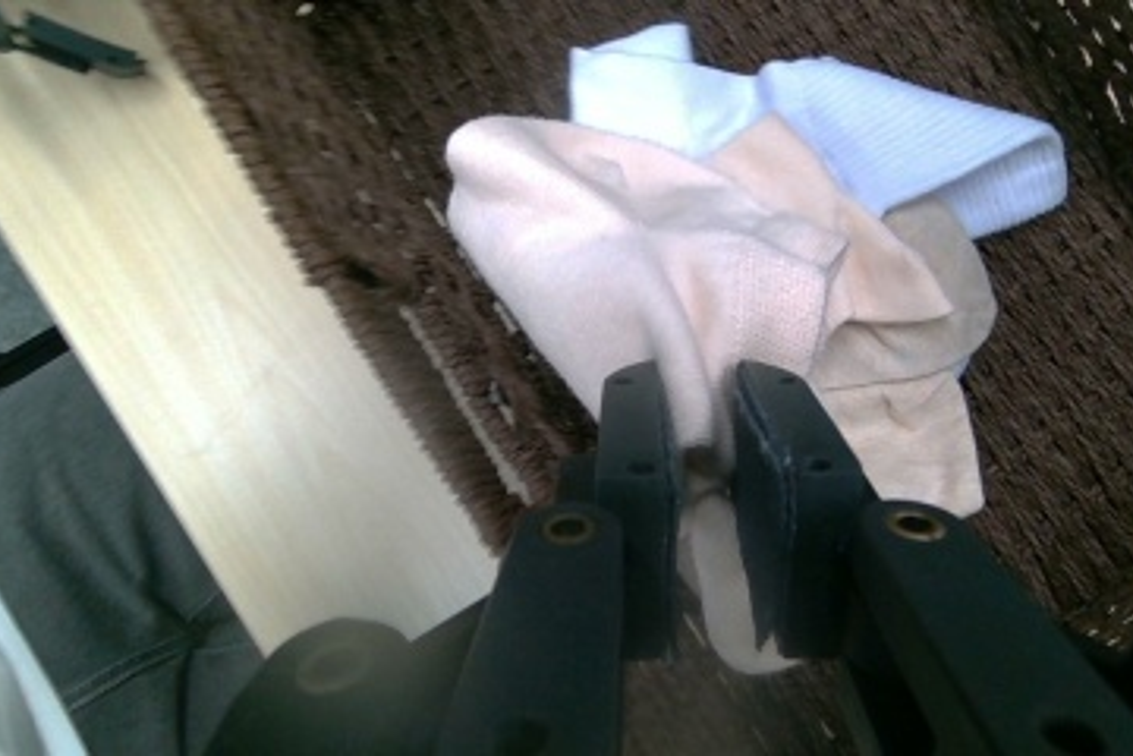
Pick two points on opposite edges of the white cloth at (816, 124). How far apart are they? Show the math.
Physical size ~ 19.5 cm
Edge pixels: (575, 52), (1063, 198)
Apparent size = sqrt((1063 - 575)**2 + (198 - 52)**2) = 509 px
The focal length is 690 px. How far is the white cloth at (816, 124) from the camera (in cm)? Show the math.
Distance = focal length * physical size / apparent size = 690 * 19.5 / 509 = 26.4 cm
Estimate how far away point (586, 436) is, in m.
0.279
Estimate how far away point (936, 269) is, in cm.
23.7
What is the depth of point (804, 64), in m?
0.256
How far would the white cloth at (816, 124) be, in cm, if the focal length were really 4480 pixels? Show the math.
Distance = focal length * physical size / apparent size = 4480 * 19.5 / 509 = 171.6 cm
